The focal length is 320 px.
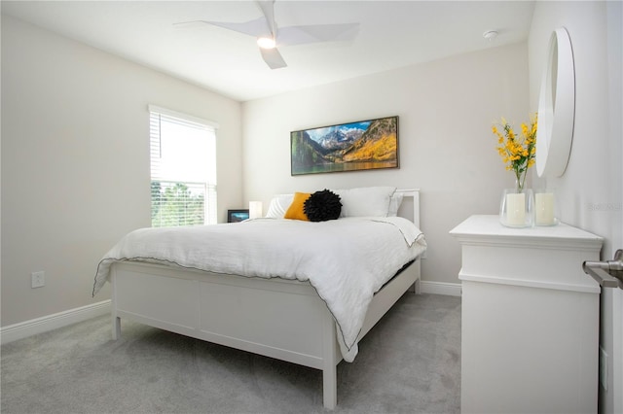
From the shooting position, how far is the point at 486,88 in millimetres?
2996

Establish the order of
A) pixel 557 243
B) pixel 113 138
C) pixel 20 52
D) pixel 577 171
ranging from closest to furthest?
pixel 557 243
pixel 577 171
pixel 20 52
pixel 113 138

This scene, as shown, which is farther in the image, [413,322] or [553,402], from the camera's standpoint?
[413,322]

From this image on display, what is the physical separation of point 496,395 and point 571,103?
1.19m

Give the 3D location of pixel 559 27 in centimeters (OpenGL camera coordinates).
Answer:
(125, 91, -159)

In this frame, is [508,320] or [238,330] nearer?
[508,320]

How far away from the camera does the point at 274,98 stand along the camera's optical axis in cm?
418

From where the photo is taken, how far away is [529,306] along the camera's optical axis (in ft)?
3.48

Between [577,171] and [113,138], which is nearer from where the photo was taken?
[577,171]

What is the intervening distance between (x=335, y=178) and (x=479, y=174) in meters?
1.51

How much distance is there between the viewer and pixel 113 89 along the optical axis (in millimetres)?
2939

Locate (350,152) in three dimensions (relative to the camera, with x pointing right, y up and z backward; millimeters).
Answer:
(452, 630, -3611)

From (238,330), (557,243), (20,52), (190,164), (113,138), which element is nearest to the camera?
(557,243)

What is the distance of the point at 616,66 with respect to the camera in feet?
1.80

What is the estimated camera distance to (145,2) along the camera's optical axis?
2219 mm

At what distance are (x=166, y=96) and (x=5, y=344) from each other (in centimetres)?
255

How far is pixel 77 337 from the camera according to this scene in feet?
7.48

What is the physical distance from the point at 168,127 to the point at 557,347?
3636mm

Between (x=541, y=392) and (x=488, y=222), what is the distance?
803mm

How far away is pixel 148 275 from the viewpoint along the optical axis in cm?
207

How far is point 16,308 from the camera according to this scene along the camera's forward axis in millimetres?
2307

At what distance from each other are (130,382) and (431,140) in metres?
3.13

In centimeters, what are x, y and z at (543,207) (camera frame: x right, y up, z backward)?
(97, 0, -132)
